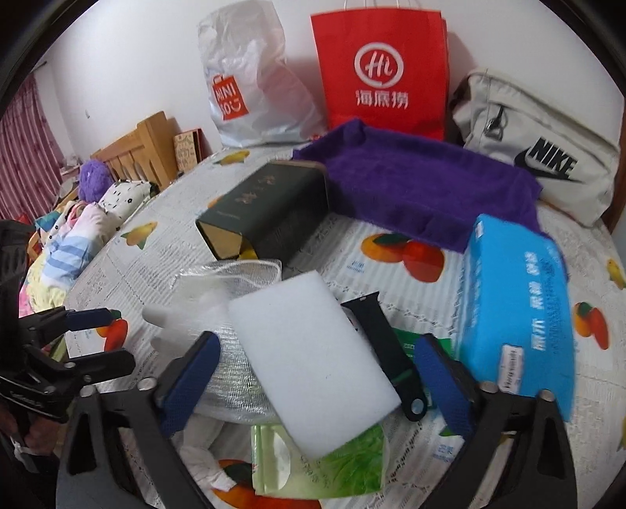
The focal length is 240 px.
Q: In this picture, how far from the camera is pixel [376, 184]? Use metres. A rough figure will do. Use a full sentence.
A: The depth of pixel [376, 184] is 0.30 metres.
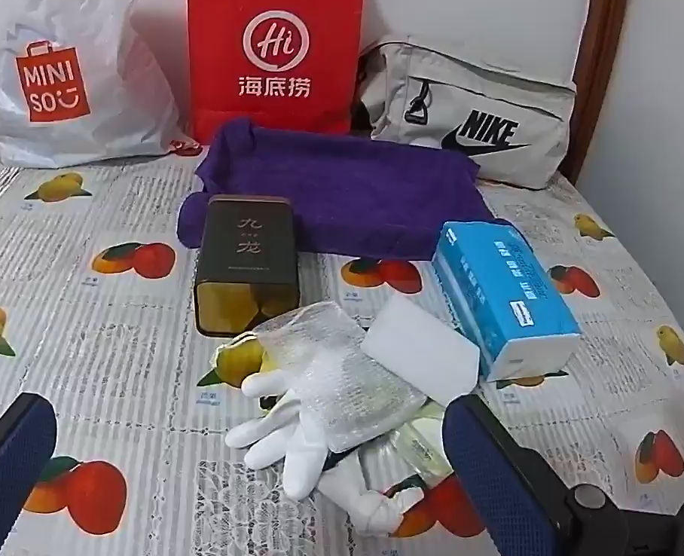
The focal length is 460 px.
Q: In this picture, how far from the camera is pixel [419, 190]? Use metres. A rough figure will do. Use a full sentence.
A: The depth of pixel [419, 190] is 0.60 metres.
